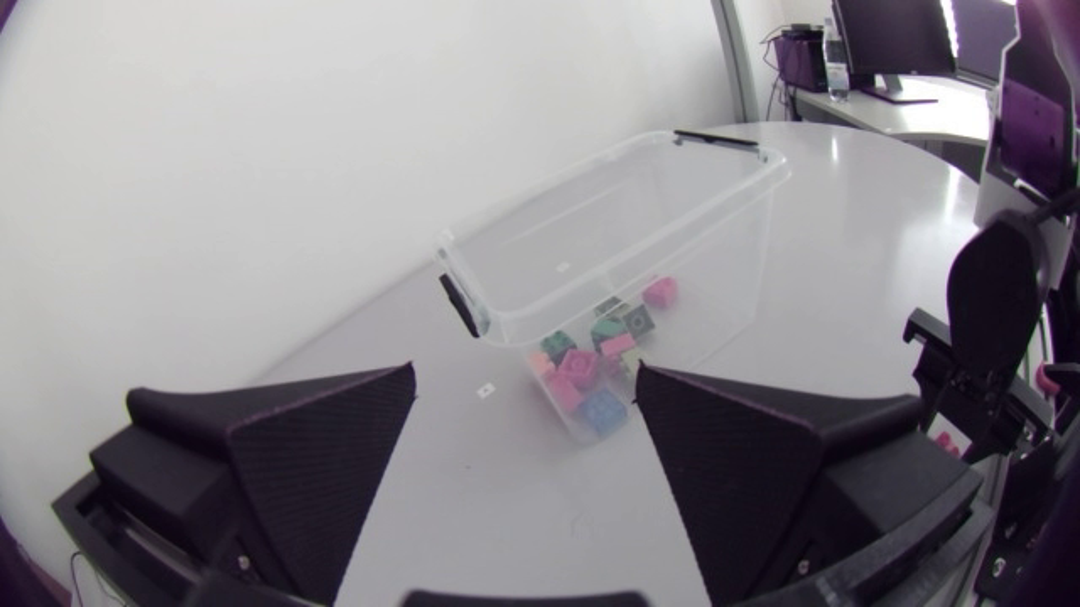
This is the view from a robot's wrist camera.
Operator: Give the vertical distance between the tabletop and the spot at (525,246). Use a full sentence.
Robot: The spot at (525,246) is 13 cm above the tabletop.
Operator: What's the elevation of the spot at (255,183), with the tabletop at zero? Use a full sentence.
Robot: Measured up from the tabletop, the spot at (255,183) is at 30 cm.
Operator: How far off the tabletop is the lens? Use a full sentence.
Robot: The camera is 29 cm above the tabletop.
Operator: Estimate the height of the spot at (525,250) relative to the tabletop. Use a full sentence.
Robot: Measured up from the tabletop, the spot at (525,250) is at 12 cm.
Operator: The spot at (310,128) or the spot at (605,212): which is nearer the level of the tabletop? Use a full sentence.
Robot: The one that's lower is the spot at (605,212).
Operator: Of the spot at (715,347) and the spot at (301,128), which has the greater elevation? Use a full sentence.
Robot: Of the spot at (715,347) and the spot at (301,128), the spot at (301,128) is higher.
